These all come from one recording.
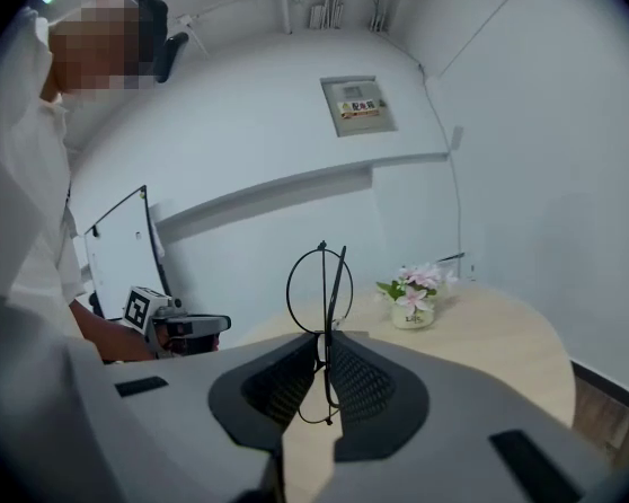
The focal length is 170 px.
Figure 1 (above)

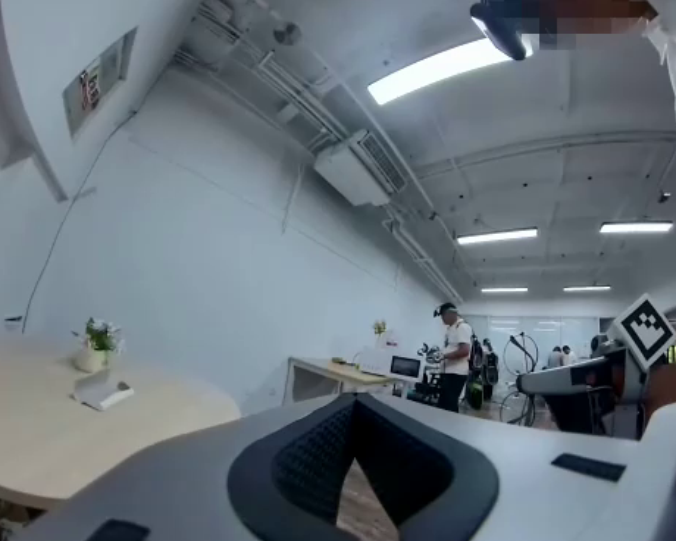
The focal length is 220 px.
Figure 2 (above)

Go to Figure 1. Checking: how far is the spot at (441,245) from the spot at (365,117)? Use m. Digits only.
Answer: 1.078
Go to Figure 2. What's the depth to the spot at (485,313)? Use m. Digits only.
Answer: 5.677
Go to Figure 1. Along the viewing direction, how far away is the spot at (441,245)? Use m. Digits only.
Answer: 1.057
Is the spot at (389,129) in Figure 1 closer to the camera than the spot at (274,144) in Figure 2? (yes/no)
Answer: yes
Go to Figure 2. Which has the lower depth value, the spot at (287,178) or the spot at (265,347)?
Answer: spot at (265,347)
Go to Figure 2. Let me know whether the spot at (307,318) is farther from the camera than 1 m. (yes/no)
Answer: yes
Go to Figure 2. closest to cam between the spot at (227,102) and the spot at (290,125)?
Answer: spot at (227,102)
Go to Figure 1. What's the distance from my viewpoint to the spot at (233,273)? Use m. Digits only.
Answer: 1.241
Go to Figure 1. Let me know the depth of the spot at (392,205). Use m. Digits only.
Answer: 1.058
